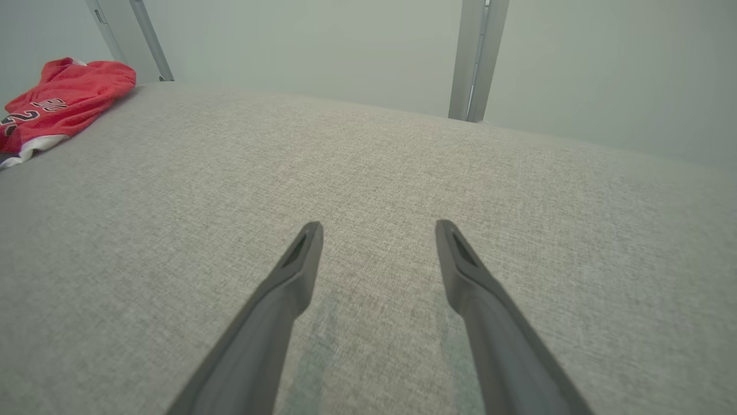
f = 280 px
distance from camera to the grey metal post at x=470, y=55 in centimetres?

51.6 cm

Relative to the camera, is point x=542, y=21 farther off than point x=103, y=92?

yes

Depth check: which is nearer the camera, point x=364, y=36 or point x=76, y=397?

point x=76, y=397

Guess how far point x=201, y=141 is from the lens. Give it in centimetres.

25.2 cm

Give me the range from the camera to point x=412, y=172. Give it in centimetres.

19.9 cm

what is distance of point x=665, y=167 to the camera
Give it in centimetres.

21.2 cm

how far away is the grey metal post at x=470, y=55 from point x=76, y=397
Give it in centimetres.

62.1 cm

